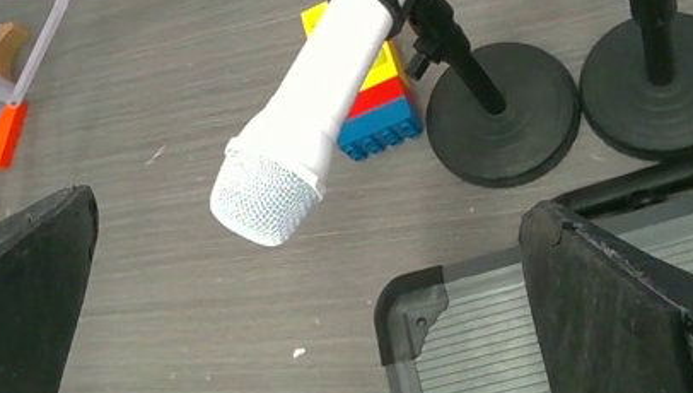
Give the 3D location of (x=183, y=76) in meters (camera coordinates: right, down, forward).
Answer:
(-0.160, -0.118, 0.709)

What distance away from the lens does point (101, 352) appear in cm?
65.8

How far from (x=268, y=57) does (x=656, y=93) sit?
0.333 m

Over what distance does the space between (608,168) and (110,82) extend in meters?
0.493

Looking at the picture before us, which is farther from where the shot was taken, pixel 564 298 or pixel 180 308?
pixel 180 308

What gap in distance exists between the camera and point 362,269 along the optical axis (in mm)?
579

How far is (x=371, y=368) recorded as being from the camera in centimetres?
55.4

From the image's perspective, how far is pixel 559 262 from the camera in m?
0.128

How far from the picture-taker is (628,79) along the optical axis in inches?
20.29

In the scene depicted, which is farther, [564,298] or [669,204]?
[669,204]

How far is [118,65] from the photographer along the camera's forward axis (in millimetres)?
750

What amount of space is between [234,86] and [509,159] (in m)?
0.273

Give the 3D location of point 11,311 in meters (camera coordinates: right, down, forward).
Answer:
(-0.050, 0.017, 0.110)

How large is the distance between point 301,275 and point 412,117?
15.4cm

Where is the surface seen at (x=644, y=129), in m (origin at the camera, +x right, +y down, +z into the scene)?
(0.202, -0.046, 0.505)

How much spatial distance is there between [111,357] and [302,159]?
410 millimetres

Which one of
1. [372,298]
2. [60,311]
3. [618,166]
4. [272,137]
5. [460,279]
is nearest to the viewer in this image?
[60,311]

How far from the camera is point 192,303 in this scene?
2.078 ft

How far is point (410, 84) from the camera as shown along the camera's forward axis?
59.8 cm

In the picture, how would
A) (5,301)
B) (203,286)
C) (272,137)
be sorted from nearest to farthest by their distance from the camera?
1. (5,301)
2. (272,137)
3. (203,286)

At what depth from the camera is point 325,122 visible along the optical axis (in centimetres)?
33.6

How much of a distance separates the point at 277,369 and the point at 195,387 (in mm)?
76

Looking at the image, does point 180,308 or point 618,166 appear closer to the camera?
point 618,166
